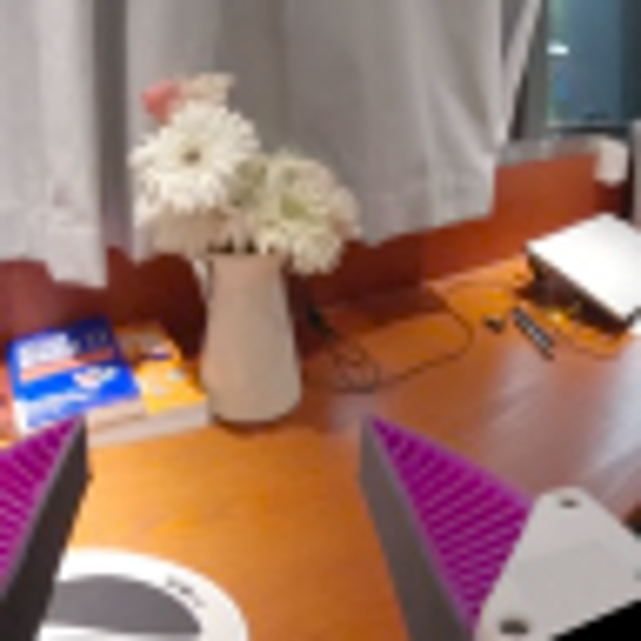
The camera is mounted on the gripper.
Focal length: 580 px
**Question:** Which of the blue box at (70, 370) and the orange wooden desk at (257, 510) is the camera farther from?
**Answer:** The blue box sits farther back.

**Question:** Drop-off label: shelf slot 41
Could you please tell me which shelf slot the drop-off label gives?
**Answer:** Slot 41

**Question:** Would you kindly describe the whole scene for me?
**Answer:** A wooden desk stands below pale grey curtains, with a light-coloured jug of mostly white flowers on it and blue and orange book-like items beside it. A thin dark cable and a white, flat-topped object lie farther to the right. Two gripper fingers with purple ridged pads are in the foreground, near a round white and grey object.

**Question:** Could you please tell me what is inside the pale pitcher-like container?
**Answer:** A bunch of flowers

